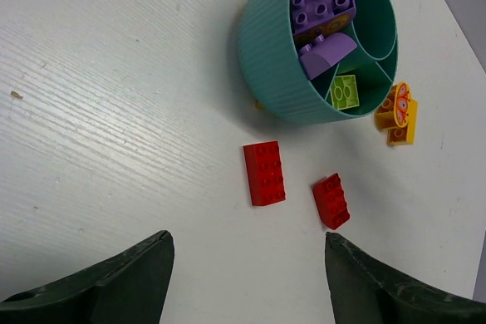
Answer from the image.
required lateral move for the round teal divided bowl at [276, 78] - right
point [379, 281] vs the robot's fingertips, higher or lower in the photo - lower
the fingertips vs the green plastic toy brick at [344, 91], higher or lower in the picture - lower
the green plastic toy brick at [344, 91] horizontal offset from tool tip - right 3.4 inches
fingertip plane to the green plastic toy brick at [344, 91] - 8.1 inches
